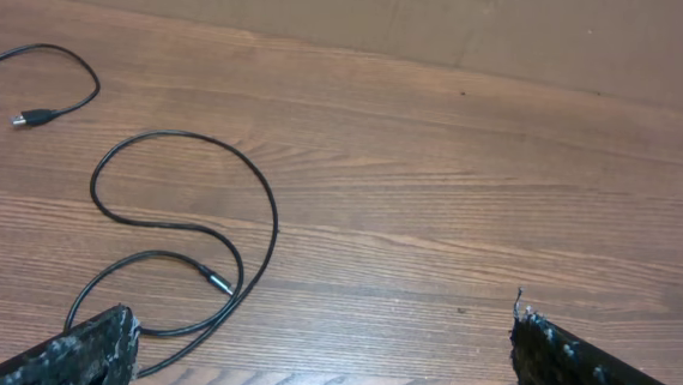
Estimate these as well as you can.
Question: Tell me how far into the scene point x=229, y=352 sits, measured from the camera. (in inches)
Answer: The depth is 14.2 in.

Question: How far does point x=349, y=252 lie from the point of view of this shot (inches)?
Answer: Roughly 17.7 in from the viewpoint.

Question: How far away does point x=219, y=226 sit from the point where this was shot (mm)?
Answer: Estimated at 433 mm.

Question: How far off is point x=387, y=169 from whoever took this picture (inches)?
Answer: Estimated at 21.2 in.

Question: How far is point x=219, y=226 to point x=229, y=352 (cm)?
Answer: approx 13.7 cm

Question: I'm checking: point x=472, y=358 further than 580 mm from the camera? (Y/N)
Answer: N.

